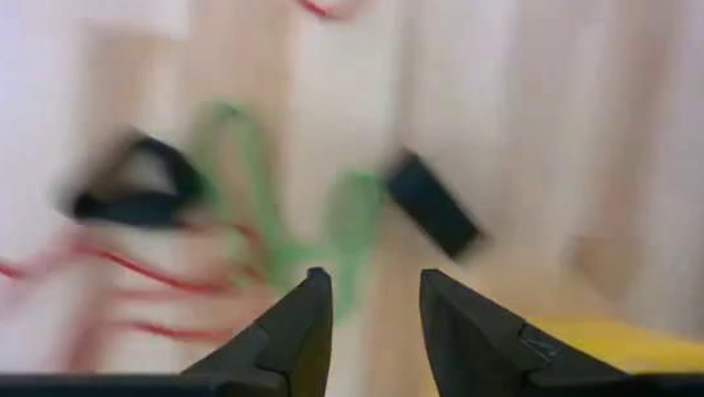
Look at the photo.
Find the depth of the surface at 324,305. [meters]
0.084

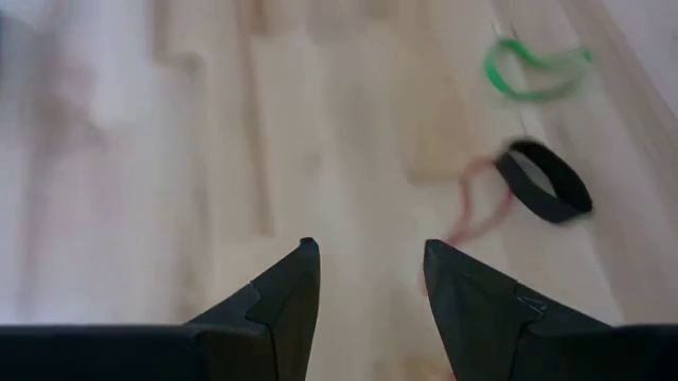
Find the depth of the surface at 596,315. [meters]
0.176

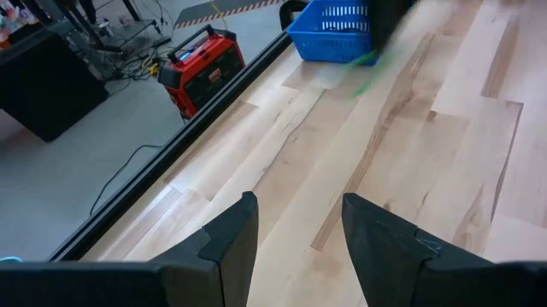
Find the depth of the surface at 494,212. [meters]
0.248

